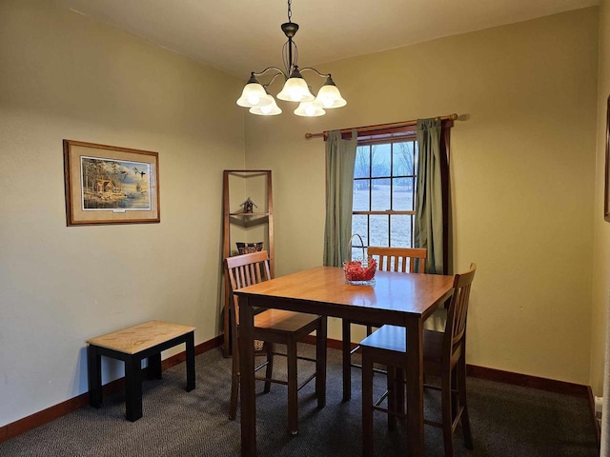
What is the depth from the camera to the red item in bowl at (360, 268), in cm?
232.6
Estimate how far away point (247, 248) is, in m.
3.755
